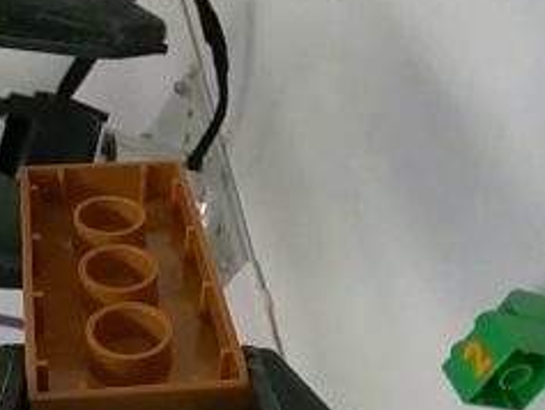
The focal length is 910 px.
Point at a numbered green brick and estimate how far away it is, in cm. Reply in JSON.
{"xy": [513, 355], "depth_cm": 33.3}
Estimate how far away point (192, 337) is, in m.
0.141
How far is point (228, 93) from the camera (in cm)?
67.3
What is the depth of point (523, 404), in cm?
34.6
